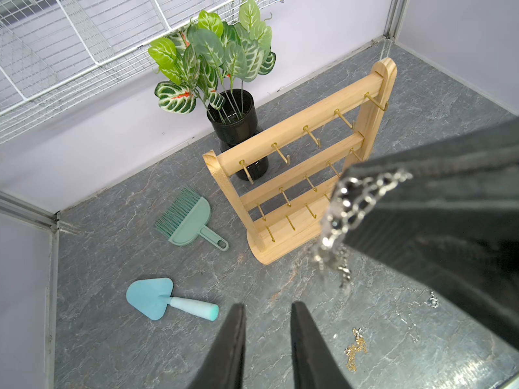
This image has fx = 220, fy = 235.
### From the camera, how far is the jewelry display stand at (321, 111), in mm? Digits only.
246

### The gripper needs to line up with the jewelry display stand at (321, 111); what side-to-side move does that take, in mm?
right 65

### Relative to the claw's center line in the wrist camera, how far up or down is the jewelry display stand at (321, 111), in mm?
up 52

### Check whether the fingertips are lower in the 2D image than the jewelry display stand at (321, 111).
yes

